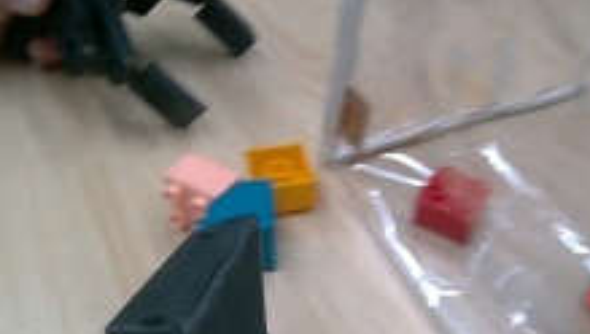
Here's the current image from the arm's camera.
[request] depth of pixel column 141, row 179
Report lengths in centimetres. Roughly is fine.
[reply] 34 cm
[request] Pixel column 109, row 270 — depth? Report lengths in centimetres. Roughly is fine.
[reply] 29 cm
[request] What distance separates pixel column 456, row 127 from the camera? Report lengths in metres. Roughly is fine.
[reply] 0.36 m
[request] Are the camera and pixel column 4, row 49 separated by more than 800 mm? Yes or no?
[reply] No
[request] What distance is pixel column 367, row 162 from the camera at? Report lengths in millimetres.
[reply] 341 mm
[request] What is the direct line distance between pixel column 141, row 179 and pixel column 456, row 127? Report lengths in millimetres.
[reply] 189 mm
